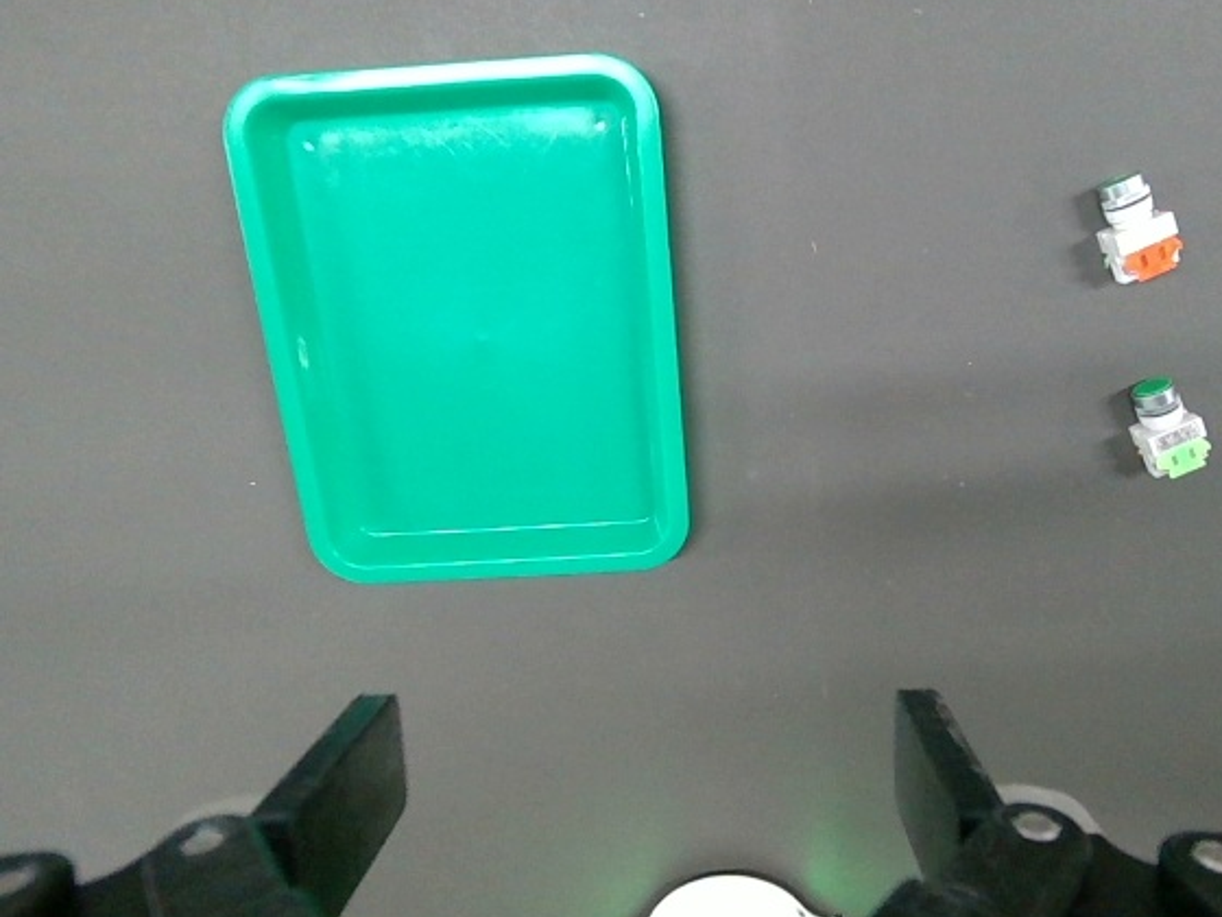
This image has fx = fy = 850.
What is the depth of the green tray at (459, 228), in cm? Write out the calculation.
True size: about 33.0 cm
Edges: (438, 67), (474, 576)
Size in the image = sqrt((474 - 438)^2 + (576 - 67)^2) = 510 px
Distance = focal length * true size / size in the image = 850 * 33.0 / 510 = 55.0 cm
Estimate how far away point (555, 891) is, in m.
0.702
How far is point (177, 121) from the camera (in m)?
0.530
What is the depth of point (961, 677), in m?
0.639
